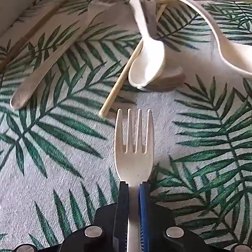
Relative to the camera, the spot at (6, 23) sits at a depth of 22 cm.
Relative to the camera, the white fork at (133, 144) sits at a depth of 14 cm.
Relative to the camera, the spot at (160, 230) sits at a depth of 8 cm.
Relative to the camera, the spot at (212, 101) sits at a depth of 16 cm.
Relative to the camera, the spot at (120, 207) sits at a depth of 10 cm.
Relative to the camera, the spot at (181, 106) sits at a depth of 16 cm.
